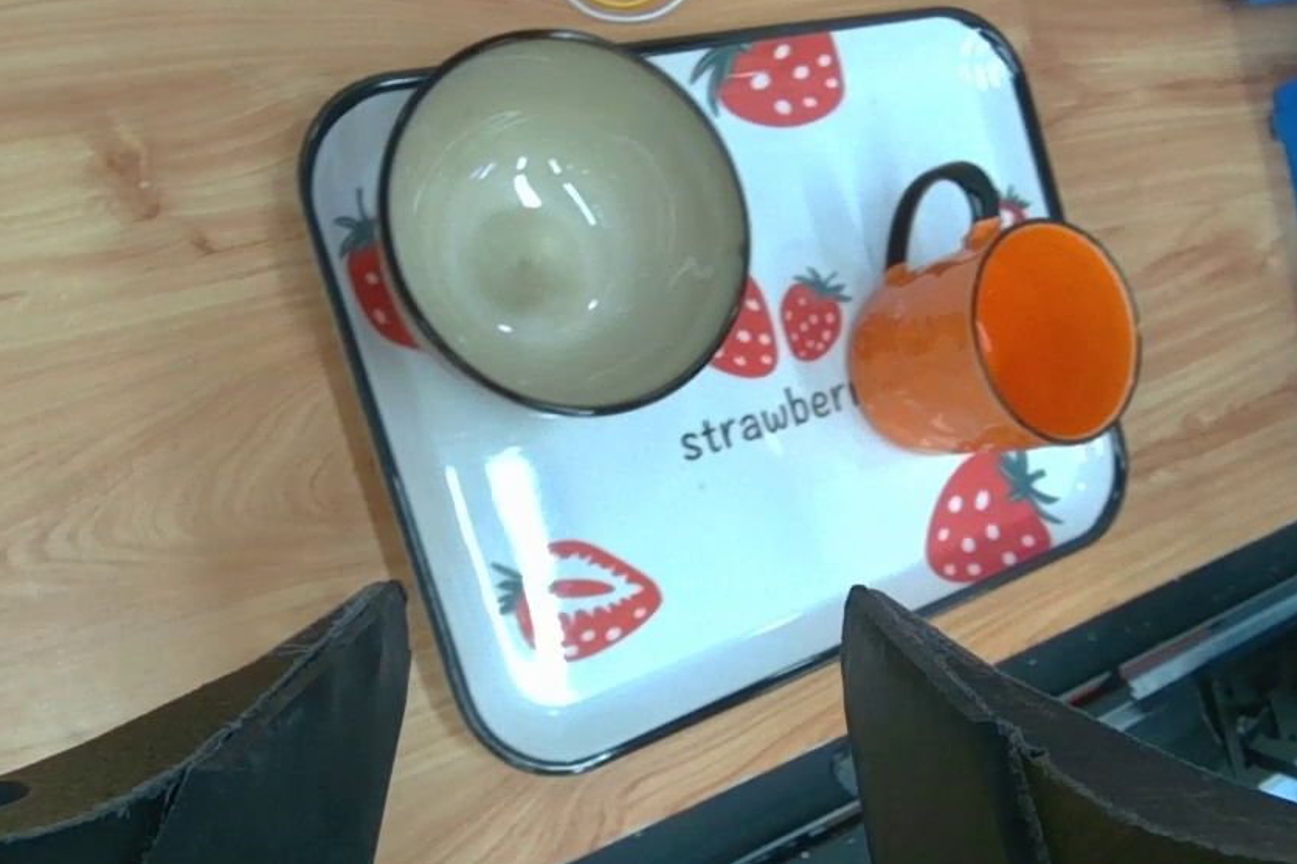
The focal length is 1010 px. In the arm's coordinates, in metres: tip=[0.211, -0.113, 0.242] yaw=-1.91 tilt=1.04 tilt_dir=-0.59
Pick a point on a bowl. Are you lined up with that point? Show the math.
Bowl: at (563, 202)
Going straight down, the gripper lands at: (373, 603)
Offset right in the picture ≈ 0.062 m
Offset up in the picture ≈ 0.153 m
Picture right, in the arm's axes = (cos(yaw), sin(yaw)) = (cos(-1.91), sin(-1.91)) = (-0.333, -0.943)
Picture up, in the arm's axes = (-sin(yaw), cos(yaw)) = (0.943, -0.333)
Move = offset right × picture right + offset up × picture up = 0.062 × (-0.333, -0.943) + 0.153 × (0.943, -0.333) = (0.124, -0.109) m
Target = tip + move = (0.211, -0.113) + (0.124, -0.109) = (0.335, -0.222) m
Distance to move = √(0.124² + (-0.109)²) = 0.165 m
Lined up (within 0.02 m)? 0.165 ≥ 0.02, so no
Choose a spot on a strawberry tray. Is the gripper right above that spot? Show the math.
Strawberry tray: at (647, 543)
Going straight down, the gripper lands at: (373, 603)
Offset right in the picture ≈ 0.107 m
Offset up in the picture ≈ 0.026 m
Picture right, in the arm's axes = (cos(yaw), sin(yaw)) = (cos(-1.91), sin(-1.91)) = (-0.333, -0.943)
Picture up, in the arm's axes = (-sin(yaw), cos(yaw)) = (0.943, -0.333)
Move = offset right × picture right + offset up × picture up = 0.107 × (-0.333, -0.943) + 0.026 × (0.943, -0.333) = (-0.011, -0.110) m
Target = tip + move = (0.211, -0.113) + (-0.011, -0.110) = (0.200, -0.223) m
Distance to move = √((-0.011)² + (-0.110)²) = 0.111 m
Lined up (within 0.02 m)? 0.111 ≥ 0.02, so no
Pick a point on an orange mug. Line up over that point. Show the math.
Orange mug: at (936, 380)
Going straight down, the gripper lands at: (373, 603)
Offset right in the picture ≈ 0.207 m
Offset up in the picture ≈ 0.091 m
Picture right, in the arm's axes = (cos(yaw), sin(yaw)) = (cos(-1.91), sin(-1.91)) = (-0.333, -0.943)
Picture up, in the arm's axes = (-sin(yaw), cos(yaw)) = (0.943, -0.333)
Move = offset right × picture right + offset up × picture up = 0.207 × (-0.333, -0.943) + 0.091 × (0.943, -0.333) = (0.017, -0.226) m
Target = tip + move = (0.211, -0.113) + (0.017, -0.226) = (0.228, -0.339) m
Distance to move = √(0.017² + (-0.226)²) = 0.227 m
Lined up before the move (within 0.02 m)? 0.227 ≥ 0.02, so no
